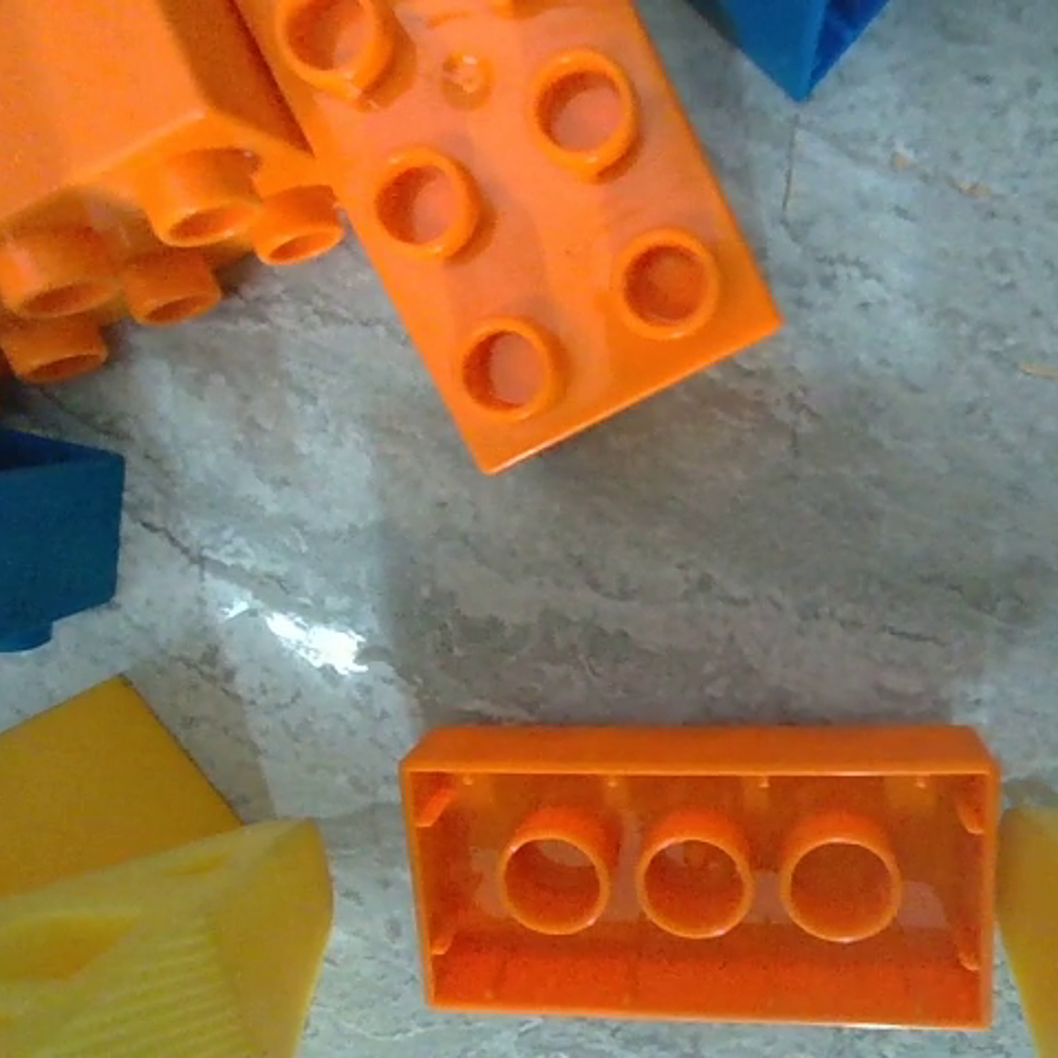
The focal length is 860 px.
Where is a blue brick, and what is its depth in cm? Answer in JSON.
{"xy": [20, 541], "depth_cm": 9.3}
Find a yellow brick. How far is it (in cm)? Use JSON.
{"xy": [65, 781], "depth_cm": 9.8}
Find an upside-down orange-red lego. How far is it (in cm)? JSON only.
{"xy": [699, 869], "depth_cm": 9.9}
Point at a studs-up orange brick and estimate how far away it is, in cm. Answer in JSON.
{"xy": [530, 241], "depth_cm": 7.6}
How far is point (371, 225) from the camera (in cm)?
7.5
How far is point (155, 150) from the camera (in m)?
0.068
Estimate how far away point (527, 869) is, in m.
0.100
